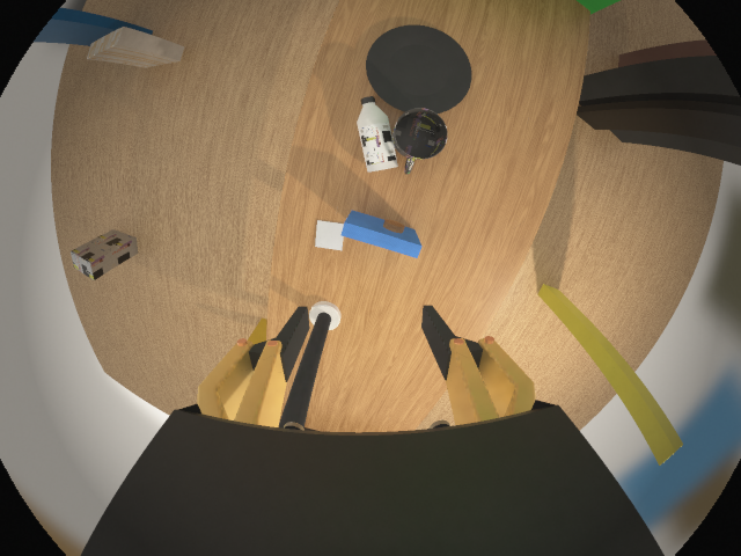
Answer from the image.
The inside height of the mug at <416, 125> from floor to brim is 4.3 in.
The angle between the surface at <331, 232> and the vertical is 90°.
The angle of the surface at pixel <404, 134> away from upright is 90°.
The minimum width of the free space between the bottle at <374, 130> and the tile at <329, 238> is 5.5 in.
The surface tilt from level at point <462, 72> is 17°.
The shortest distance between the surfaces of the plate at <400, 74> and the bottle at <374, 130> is 0.6 in.
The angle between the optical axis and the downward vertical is 26°.
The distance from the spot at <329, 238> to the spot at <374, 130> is 11.0 in.
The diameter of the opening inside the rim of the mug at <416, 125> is 3.8 in.
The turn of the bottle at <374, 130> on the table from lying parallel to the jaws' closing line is 78°.
